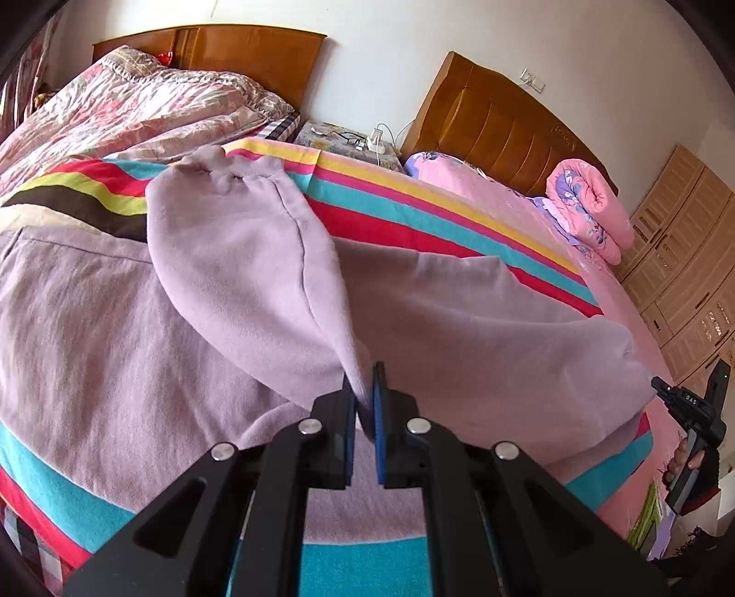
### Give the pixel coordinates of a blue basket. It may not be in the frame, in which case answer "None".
None

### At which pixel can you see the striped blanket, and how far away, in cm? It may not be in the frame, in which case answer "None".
<437, 215>, 42.6 cm

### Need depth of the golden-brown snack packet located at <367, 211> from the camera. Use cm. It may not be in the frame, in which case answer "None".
None

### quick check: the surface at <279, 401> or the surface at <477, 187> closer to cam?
Measured from the camera, the closer of the surface at <279, 401> and the surface at <477, 187> is the surface at <279, 401>.

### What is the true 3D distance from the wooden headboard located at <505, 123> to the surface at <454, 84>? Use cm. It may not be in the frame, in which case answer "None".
Going straight from the wooden headboard located at <505, 123> to the surface at <454, 84> covers 36.5 cm.

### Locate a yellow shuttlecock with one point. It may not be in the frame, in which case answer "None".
None

